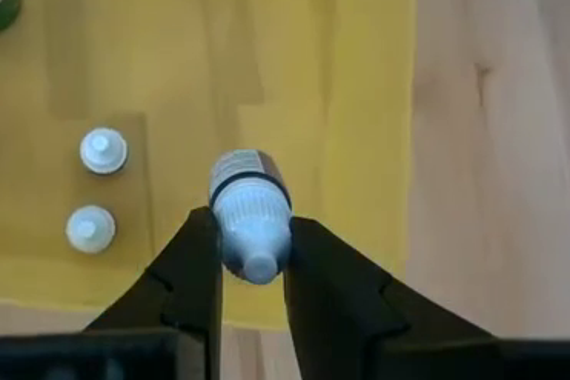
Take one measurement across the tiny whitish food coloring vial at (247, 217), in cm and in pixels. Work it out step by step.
Real span: about 1.5 cm
Edge pixels: (220, 224), (290, 207)
Span in pixels = sqrt((290 - 220)^2 + (224 - 207)^2) = 72 px
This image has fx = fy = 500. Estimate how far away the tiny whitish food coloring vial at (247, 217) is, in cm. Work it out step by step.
Distance = focal length * real span / span in pixels = 500 * 1.5 / 72 = 10.4 cm
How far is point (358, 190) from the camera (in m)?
0.241
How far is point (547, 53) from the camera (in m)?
0.270
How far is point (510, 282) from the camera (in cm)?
24.7
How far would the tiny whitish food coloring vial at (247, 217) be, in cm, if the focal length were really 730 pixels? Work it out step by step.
Distance = focal length * real span / span in pixels = 730 * 1.5 / 72 = 15.2 cm
